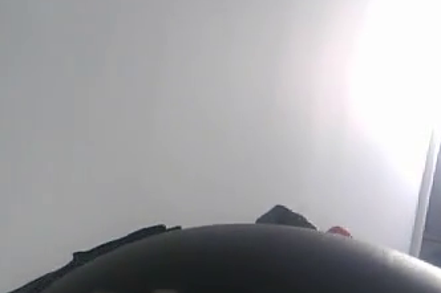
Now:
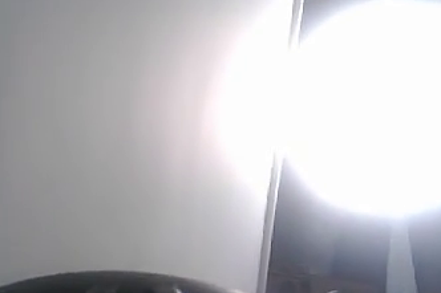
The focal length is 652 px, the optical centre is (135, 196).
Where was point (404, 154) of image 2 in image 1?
out of view
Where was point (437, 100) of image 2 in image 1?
out of view
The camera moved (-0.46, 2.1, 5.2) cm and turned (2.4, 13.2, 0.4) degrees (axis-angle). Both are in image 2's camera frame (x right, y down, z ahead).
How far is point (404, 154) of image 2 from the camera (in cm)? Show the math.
In image 1: out of view, so can't triangulate
Estimated depth ~ 200.2 cm
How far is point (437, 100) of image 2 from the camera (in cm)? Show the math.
In image 1: out of view, so can't triangulate
Estimated depth ~ 197.7 cm
